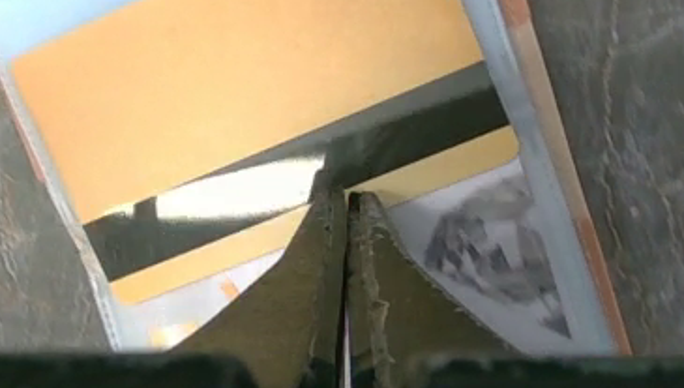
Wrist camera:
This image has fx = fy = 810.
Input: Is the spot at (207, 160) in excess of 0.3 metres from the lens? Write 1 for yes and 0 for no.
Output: 0
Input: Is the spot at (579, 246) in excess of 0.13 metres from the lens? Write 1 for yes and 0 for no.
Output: 1
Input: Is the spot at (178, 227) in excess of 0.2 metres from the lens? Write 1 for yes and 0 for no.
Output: 0
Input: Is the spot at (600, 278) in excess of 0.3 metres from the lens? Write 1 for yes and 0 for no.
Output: 0
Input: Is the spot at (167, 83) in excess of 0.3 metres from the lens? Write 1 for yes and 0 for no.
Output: 0
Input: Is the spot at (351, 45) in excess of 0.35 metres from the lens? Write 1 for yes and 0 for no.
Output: 0
